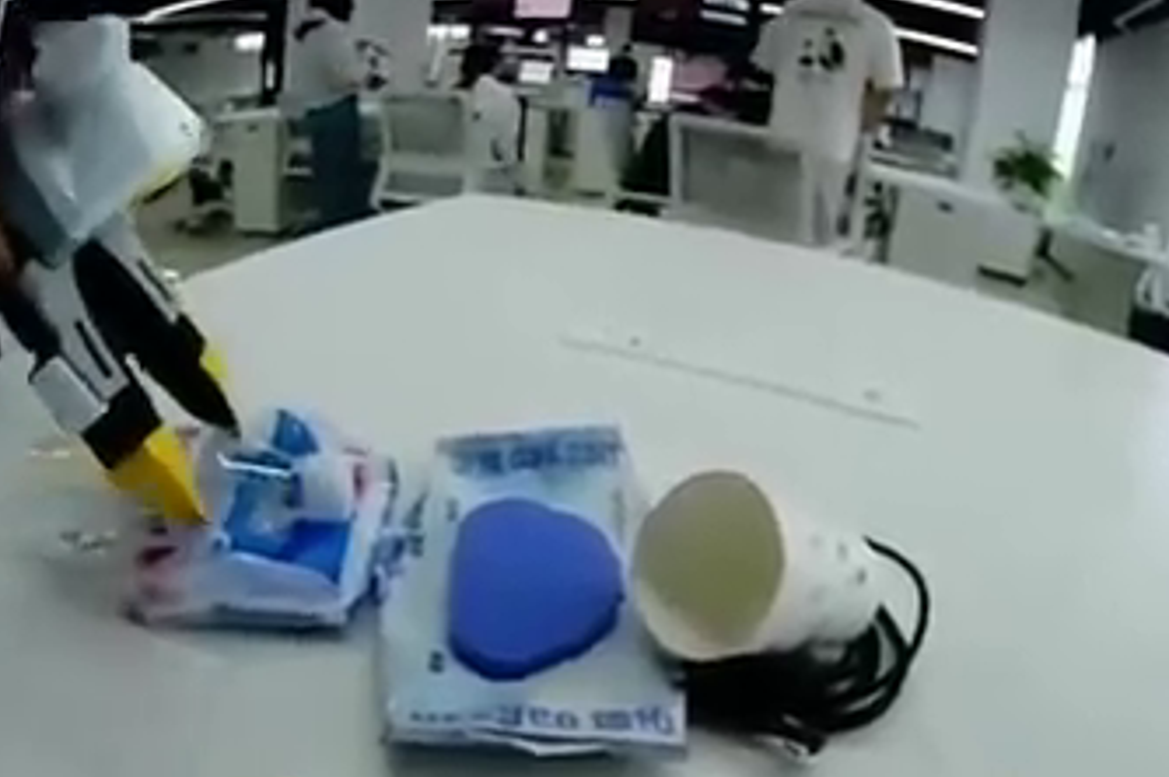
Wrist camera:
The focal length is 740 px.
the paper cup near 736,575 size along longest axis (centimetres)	9.5
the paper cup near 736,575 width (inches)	2.3
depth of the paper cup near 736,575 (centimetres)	25.2
